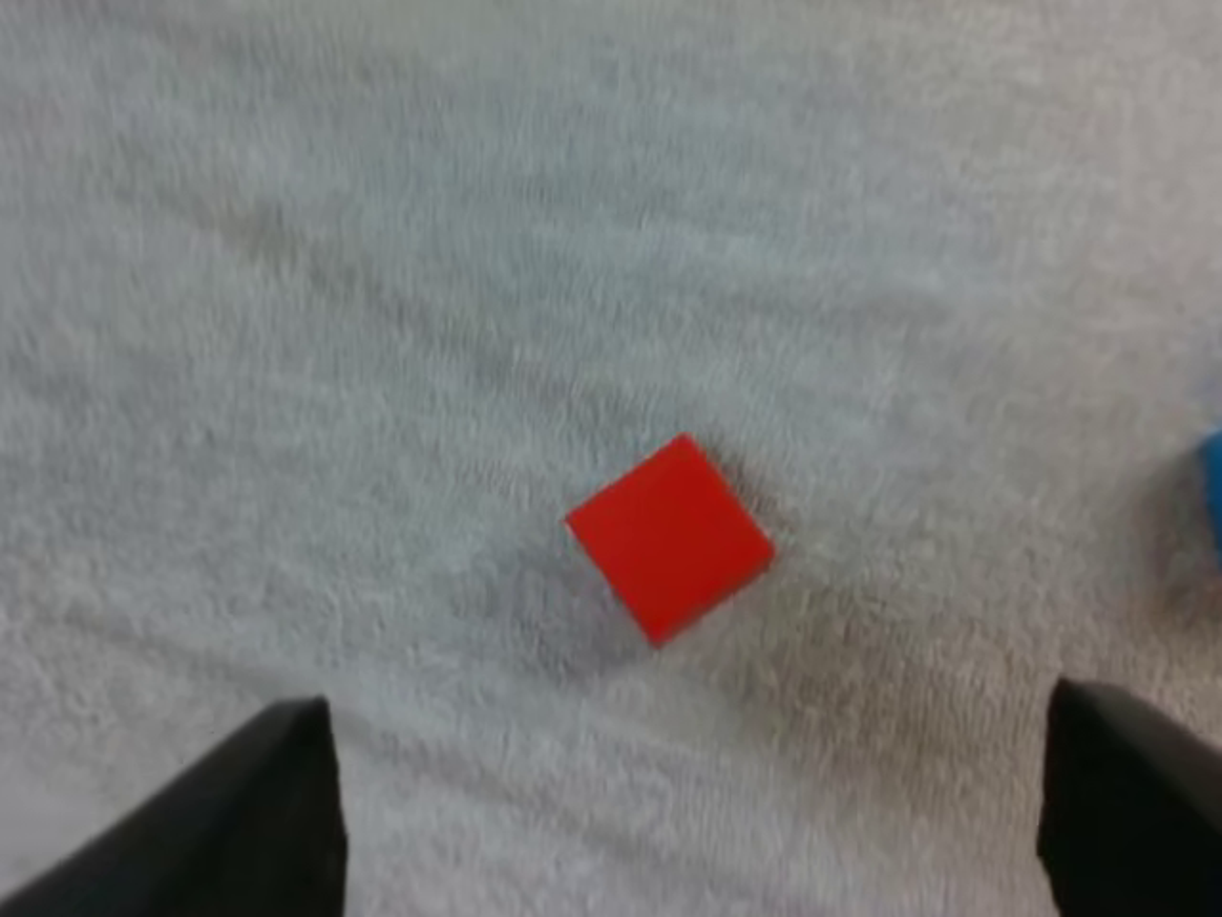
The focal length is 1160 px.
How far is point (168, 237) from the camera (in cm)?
34.5
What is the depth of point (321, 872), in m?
0.103
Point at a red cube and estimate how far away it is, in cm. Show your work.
Location: (669, 533)
Opposite edges: (626, 474), (717, 601)
Size in pixels = sqrt((717 - 626)**2 + (601 - 474)**2) = 156 px
Physical size ~ 3.9 cm
Distance from the camera = focal length * physical size / size in pixels = 1160 * 3.9 / 156 = 29.0 cm
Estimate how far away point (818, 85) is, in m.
0.341
